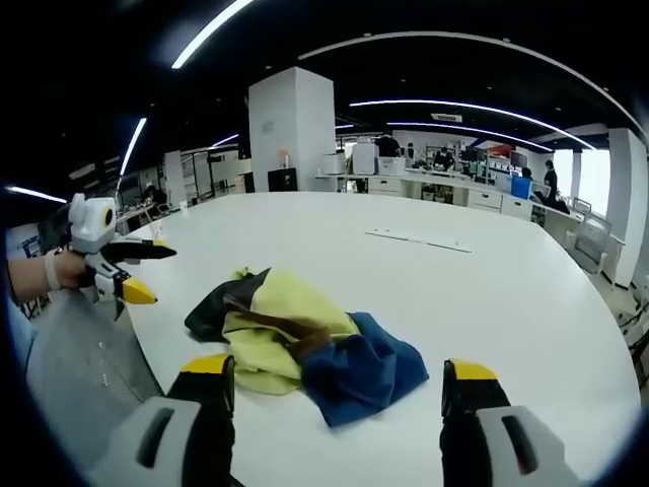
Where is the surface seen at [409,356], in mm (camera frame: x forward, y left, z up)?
(184, -71, -93)

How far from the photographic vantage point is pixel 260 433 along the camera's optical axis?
138 mm

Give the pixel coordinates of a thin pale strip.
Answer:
(418, 239)

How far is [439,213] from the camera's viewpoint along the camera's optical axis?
0.760 m

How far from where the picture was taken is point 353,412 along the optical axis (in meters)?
0.153

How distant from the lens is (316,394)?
0.176 metres

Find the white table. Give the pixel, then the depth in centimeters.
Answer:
[488,284], 32.3 centimeters

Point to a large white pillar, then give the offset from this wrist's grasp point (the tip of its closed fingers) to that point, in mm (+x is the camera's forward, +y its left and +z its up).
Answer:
(293, 129), offset (2368, 587, 1847)

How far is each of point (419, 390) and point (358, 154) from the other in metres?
2.601

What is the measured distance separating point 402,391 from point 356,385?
0.048 meters

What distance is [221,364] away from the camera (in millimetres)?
83

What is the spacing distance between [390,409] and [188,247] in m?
0.705

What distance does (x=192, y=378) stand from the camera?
0.067m

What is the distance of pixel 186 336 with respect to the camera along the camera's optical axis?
245 mm

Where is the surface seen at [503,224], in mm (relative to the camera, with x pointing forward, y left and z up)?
(646, -661, 140)

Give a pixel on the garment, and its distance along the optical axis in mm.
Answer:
[299, 341], 208 mm

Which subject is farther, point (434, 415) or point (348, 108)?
point (348, 108)

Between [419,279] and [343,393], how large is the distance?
0.256m

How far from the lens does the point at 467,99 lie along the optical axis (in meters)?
2.970

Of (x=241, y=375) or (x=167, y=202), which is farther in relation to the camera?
(x=167, y=202)

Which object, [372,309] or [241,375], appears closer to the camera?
[241,375]
